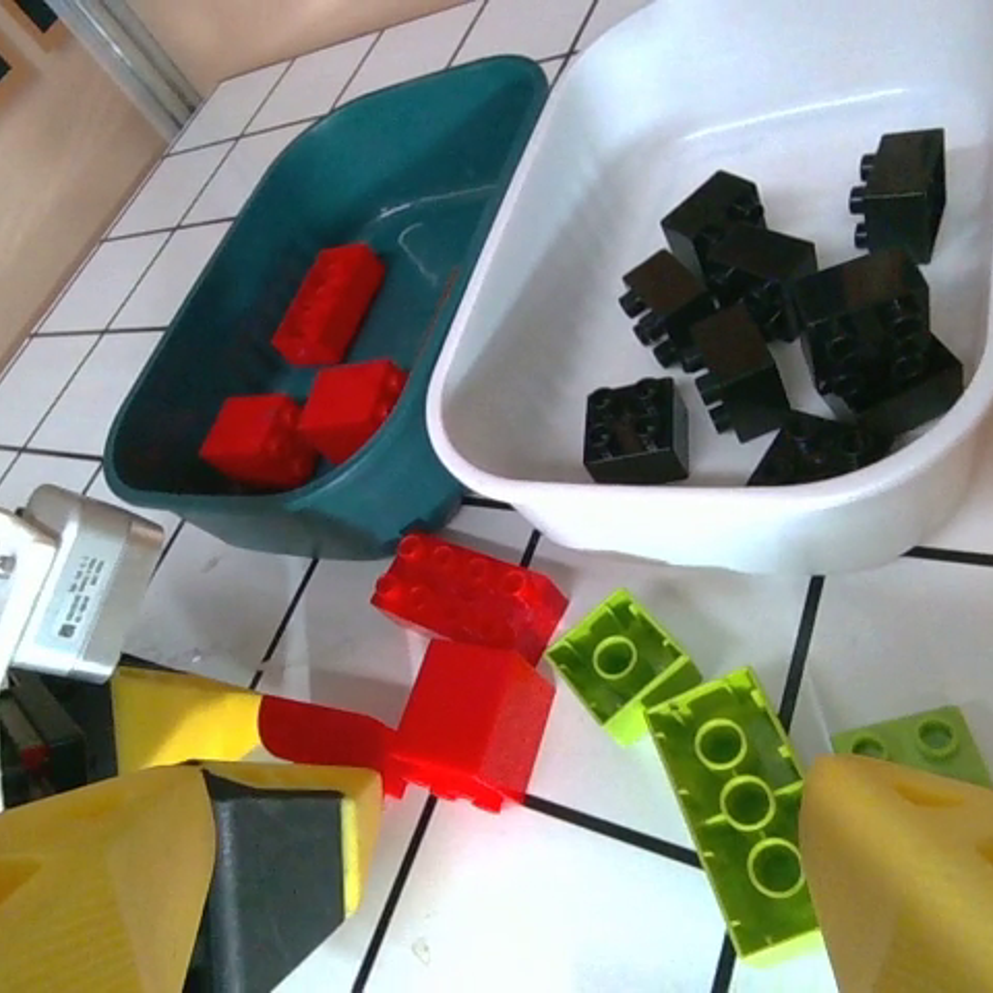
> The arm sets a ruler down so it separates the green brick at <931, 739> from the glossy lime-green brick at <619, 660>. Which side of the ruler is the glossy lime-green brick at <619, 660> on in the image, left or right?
left
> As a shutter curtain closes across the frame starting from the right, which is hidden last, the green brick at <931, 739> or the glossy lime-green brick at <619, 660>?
the glossy lime-green brick
